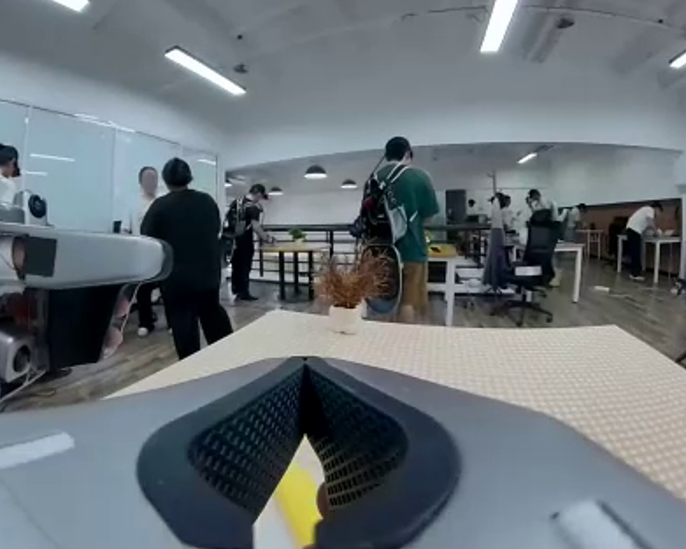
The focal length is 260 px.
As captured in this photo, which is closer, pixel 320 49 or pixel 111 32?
pixel 111 32

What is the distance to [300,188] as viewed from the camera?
20.225ft

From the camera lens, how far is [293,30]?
2.483 m

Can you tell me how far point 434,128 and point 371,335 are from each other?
11.537ft

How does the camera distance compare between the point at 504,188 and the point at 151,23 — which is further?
the point at 504,188

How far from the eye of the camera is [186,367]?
556 mm

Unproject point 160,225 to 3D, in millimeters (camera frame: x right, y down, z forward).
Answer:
(-1052, -254, 1298)

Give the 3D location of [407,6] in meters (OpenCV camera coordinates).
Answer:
(0.886, -3.029, 2.121)

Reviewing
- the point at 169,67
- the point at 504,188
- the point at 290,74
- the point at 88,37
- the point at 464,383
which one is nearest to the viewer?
the point at 464,383

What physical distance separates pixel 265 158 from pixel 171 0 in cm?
272.8

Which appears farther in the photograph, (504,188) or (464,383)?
(504,188)

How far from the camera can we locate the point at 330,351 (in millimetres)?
693

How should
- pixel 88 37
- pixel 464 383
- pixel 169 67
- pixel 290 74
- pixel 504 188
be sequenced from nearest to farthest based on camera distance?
pixel 464 383
pixel 88 37
pixel 169 67
pixel 290 74
pixel 504 188

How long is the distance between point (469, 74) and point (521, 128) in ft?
3.449

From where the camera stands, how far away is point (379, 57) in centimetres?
316.4

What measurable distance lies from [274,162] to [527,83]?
160.76 inches

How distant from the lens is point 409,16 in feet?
5.513

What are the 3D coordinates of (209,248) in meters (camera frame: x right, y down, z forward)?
(-0.829, -0.145, 1.522)

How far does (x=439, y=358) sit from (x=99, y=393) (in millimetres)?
1898

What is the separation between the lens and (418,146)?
3.405m

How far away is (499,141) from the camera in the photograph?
3095mm

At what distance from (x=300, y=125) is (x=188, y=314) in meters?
3.500

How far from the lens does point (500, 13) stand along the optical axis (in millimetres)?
1385
